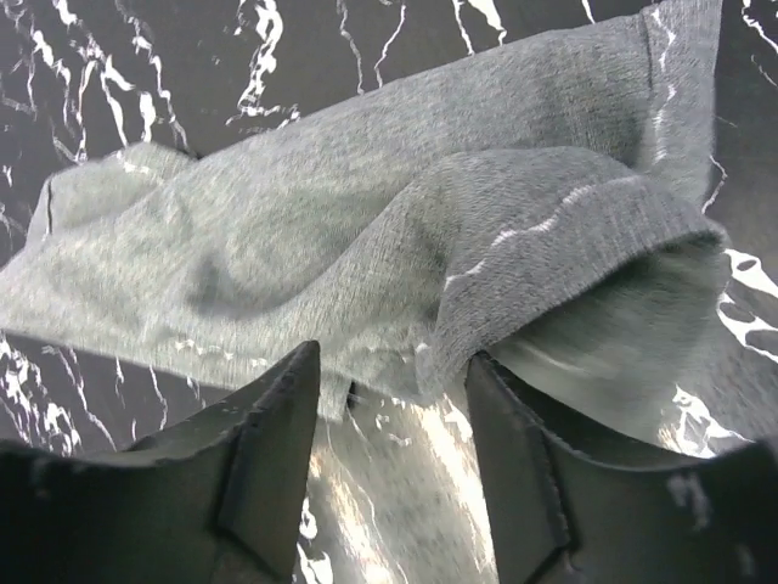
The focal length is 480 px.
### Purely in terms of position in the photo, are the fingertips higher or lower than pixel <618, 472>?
Higher

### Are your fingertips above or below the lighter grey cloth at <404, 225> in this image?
Below

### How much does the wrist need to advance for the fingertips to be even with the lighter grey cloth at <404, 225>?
Roughly 7.1 centimeters

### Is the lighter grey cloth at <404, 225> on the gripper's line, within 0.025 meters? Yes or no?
Yes

